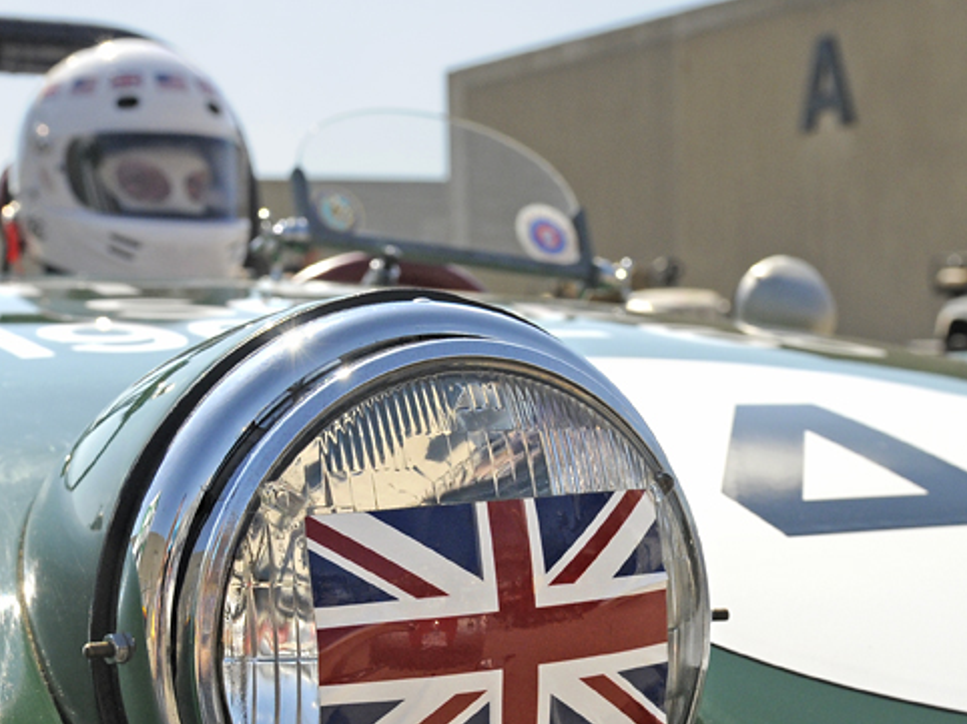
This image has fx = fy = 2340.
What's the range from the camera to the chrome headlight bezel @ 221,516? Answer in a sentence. The range from the camera to the chrome headlight bezel @ 221,516 is 81.8 cm.
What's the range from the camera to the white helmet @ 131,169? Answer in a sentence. The range from the camera to the white helmet @ 131,169 is 199.7 cm.
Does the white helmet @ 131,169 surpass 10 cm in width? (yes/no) yes
